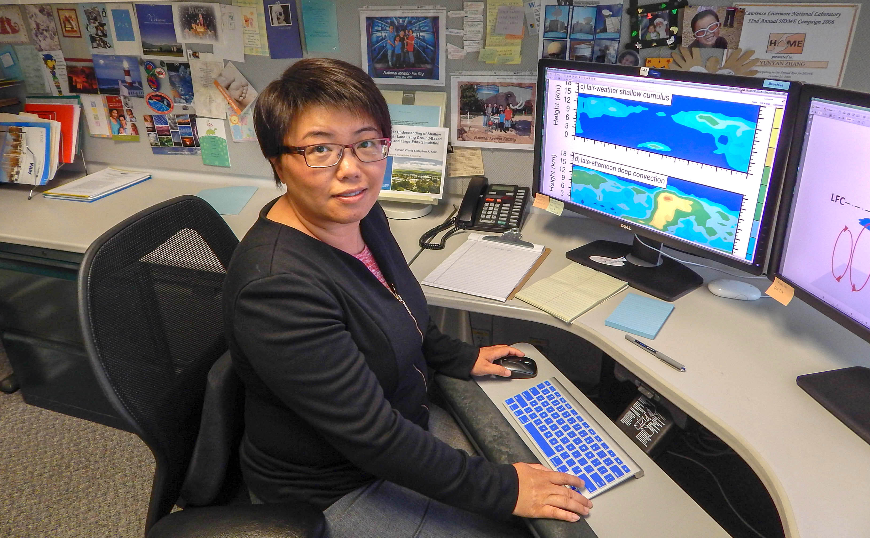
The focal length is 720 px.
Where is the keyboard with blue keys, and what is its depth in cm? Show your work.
Position in the image: (571, 437)
Endpoints: (518, 394), (621, 481)
Size in pixels = √((621 - 518)² + (481 - 394)²) = 135 px
True size ≈ 19.9 cm
Distance from the camera = focal length × true size / size in pixels = 720 × 19.9 / 135 = 106.1 cm
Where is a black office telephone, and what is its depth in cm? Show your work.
Position in the image: (484, 210)
Endpoints: (419, 241), (528, 191)
Size in pixels = √((528 - 419)² + (241 - 191)²) = 120 px
True size ≈ 25.9 cm
Distance from the camera = focal length × true size / size in pixels = 720 × 25.9 / 120 = 155.4 cm
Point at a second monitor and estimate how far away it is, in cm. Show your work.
Position in the image: (664, 164)
Endpoints: (538, 120), (773, 201)
Size in pixels = √((773 - 538)² + (201 - 120)²) = 249 px
True size ≈ 42.7 cm
Distance from the camera = focal length × true size / size in pixels = 720 × 42.7 / 249 = 123.5 cm
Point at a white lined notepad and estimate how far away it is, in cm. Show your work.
Position in the image: (484, 268)
Endpoints: (423, 279), (540, 255)
Size in pixels = √((540 - 423)² + (279 - 255)²) = 119 px
True size ≈ 22.7 cm
Distance from the camera = focal length × true size / size in pixels = 720 × 22.7 / 119 = 137.3 cm
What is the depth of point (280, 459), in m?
1.060
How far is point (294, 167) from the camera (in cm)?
99.5
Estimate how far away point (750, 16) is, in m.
1.315
